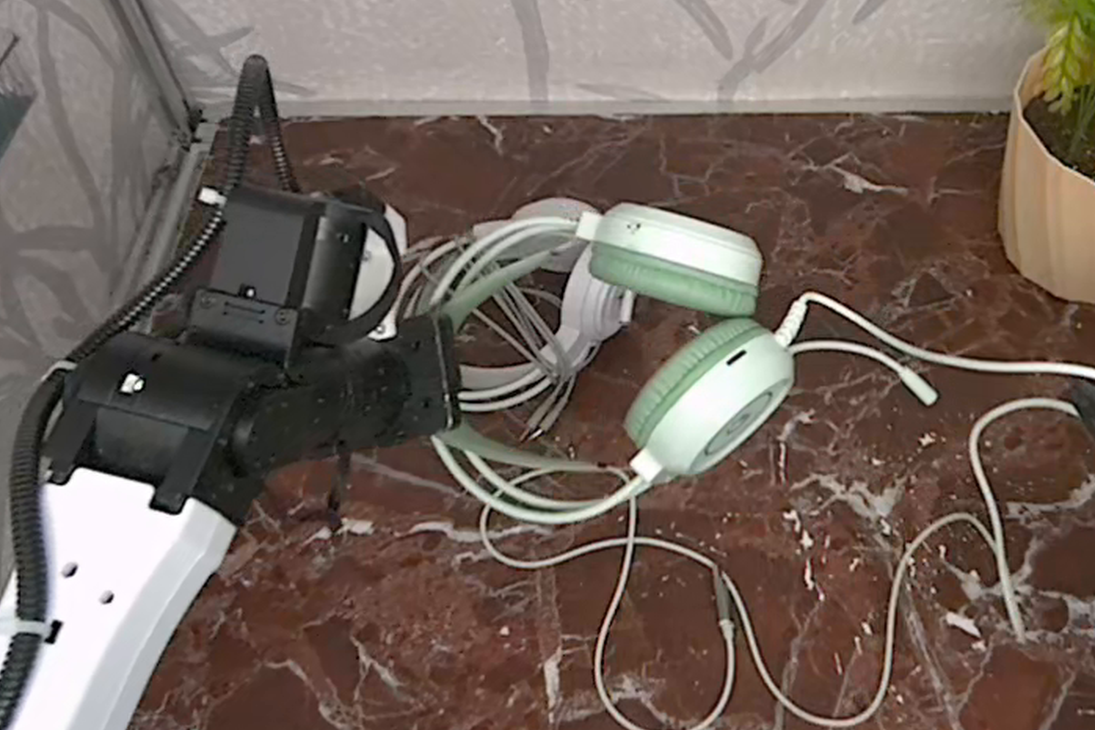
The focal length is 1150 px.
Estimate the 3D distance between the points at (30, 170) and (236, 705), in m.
0.497
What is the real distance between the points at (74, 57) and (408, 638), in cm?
62.7
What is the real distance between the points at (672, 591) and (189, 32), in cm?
75.0
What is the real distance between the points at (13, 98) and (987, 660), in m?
0.802
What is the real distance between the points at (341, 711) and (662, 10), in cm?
70.4
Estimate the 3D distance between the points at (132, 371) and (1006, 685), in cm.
67.4
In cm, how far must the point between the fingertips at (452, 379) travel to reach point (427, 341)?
10.8
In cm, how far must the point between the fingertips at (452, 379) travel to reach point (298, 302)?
20.9
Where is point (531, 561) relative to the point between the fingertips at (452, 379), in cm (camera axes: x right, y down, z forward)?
2.5, 17.2, 18.7
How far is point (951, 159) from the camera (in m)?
1.202
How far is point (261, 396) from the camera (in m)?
0.481
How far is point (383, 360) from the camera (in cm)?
61.9
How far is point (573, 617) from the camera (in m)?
0.891
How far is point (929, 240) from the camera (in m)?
1.131
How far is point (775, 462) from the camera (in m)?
0.977
